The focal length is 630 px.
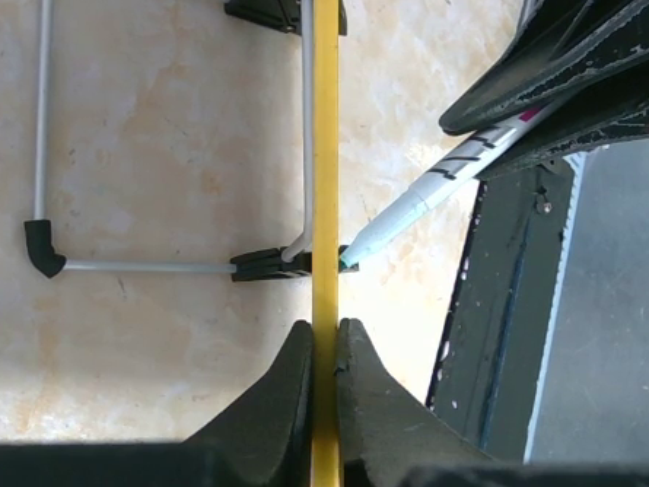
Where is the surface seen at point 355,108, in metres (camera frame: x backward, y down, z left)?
(-0.411, -0.087, -0.020)

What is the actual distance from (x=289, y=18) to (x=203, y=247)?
0.143m

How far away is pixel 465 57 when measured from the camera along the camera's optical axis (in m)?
0.494

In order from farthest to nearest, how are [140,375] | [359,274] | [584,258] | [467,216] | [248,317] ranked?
[584,258]
[467,216]
[359,274]
[248,317]
[140,375]

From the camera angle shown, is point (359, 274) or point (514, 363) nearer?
point (359, 274)

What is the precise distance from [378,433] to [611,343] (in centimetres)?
59.7

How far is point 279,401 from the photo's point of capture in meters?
0.093

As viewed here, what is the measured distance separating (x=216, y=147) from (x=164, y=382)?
0.410 feet

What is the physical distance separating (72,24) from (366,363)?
0.254 meters

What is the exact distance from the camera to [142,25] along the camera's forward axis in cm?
31.7

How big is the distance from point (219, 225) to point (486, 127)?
0.186 m

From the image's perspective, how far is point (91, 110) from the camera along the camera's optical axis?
0.297 metres

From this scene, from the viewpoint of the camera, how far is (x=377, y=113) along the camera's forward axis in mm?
424

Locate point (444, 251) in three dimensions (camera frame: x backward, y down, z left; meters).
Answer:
(-0.458, 0.006, -0.087)

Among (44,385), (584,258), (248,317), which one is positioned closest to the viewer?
(44,385)

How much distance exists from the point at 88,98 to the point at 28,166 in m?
0.044

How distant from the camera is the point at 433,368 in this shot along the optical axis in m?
0.443

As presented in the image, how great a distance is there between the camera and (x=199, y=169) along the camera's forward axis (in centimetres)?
33.2

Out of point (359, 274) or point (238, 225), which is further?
point (359, 274)

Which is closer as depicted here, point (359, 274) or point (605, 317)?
point (359, 274)

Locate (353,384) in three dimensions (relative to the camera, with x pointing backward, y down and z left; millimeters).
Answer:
(-101, 23, -5)

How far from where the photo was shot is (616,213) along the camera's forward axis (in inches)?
24.94

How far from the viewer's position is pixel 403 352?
42.2cm
